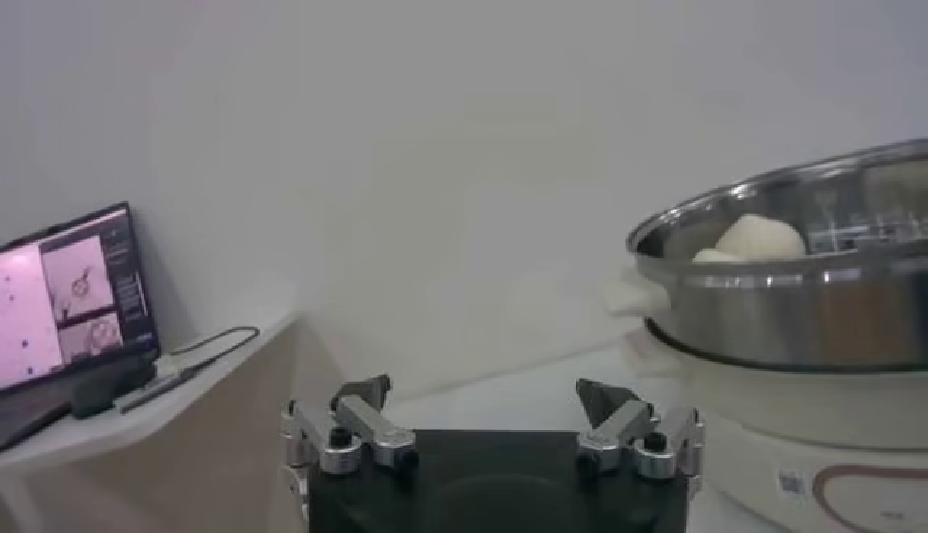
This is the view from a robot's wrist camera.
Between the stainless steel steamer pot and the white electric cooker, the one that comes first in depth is the stainless steel steamer pot.
